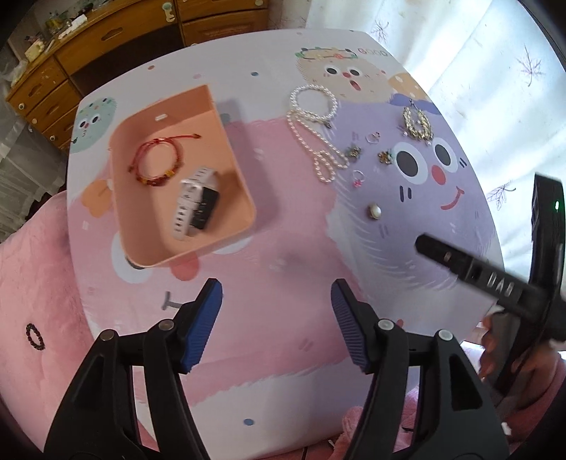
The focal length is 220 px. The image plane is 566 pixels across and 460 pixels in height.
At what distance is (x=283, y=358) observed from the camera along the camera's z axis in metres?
0.197

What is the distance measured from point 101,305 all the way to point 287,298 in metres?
0.229

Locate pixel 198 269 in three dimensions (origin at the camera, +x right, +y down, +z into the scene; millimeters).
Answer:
(-82, 49, 211)

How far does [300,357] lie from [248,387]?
0.068 metres

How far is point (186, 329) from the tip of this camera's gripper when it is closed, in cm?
6.9

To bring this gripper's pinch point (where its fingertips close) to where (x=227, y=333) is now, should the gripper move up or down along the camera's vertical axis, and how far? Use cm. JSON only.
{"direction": "down", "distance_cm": 8.0}

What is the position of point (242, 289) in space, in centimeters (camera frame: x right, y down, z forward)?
(-3.6, 6.7, 21.1)

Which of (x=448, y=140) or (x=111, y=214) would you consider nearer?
(x=111, y=214)

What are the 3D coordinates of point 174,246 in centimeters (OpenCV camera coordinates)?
(-10.9, 2.5, 21.1)

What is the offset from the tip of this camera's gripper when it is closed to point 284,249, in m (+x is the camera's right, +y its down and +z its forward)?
(0.007, -0.007, 0.093)

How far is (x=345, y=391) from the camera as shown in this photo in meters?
0.192

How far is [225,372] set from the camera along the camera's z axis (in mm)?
188

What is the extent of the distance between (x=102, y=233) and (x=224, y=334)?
0.634ft

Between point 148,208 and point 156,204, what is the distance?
0.037 feet

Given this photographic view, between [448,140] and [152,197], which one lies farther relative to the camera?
[448,140]

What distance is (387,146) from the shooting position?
0.267 meters

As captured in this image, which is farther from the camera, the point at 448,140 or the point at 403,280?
the point at 448,140

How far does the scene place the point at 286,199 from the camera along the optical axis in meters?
0.235

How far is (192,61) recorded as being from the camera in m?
0.278

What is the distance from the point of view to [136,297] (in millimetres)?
196

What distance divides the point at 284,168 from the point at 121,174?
0.191 m

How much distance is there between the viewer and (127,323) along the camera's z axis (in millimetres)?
187

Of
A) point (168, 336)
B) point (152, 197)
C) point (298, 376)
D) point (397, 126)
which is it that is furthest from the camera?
point (397, 126)

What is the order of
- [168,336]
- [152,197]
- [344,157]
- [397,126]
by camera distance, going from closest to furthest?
1. [168,336]
2. [152,197]
3. [344,157]
4. [397,126]

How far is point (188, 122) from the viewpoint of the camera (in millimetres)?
243

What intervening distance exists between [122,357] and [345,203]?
242 millimetres

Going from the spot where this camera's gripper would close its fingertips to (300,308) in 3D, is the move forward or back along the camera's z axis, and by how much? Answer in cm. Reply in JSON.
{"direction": "forward", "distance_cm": 8.1}
